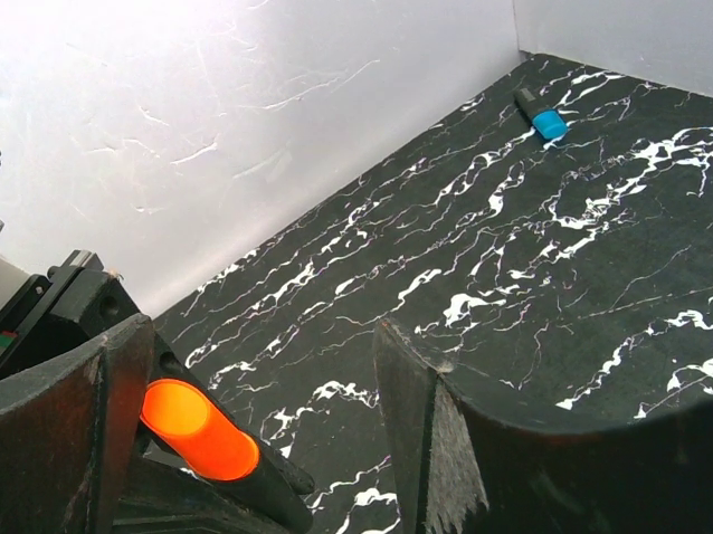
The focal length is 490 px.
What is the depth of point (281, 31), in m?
0.546
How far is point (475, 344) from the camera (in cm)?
43.1
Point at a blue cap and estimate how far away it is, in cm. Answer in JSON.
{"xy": [548, 121], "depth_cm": 55.0}
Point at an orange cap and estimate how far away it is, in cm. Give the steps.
Position in the image: (182, 416)
Edge pixels: (177, 453), (217, 409)
Size in pixels = sqrt((217 - 177)^2 + (453 - 409)^2) = 59 px
Physical size: about 1.7 cm
Distance = focal length * physical size / size in pixels = 490 * 1.7 / 59 = 14.1 cm
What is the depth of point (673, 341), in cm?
36.6
